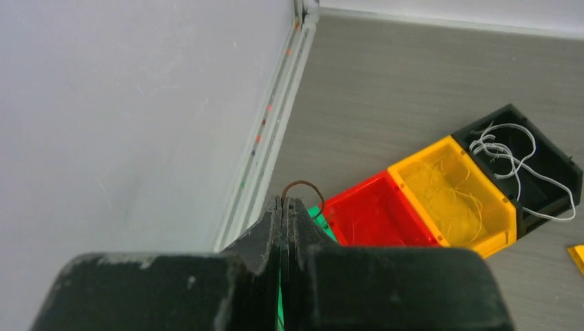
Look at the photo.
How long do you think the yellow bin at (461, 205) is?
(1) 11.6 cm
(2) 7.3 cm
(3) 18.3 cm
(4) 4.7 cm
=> 3
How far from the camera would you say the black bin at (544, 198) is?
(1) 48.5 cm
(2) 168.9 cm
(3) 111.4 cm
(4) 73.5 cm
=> 1
